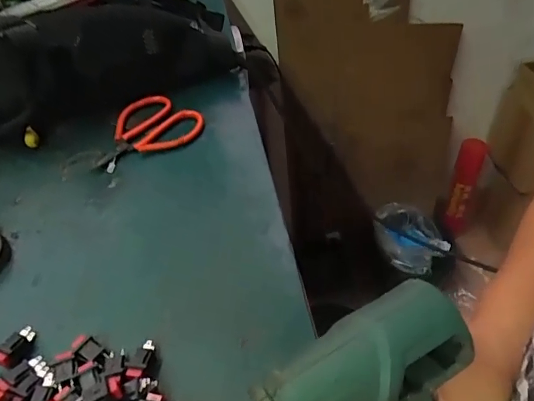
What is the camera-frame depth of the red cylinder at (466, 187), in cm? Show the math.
Edges: (478, 138), (451, 233)
Actual span across the view ≈ 25.1 cm
Apparent span = √((478 - 451)² + (233 - 138)²) = 99 px
Focal length ≈ 440 px
Distance from the camera = focal length × actual span / apparent span = 440 × 25.1 / 99 = 111.6 cm
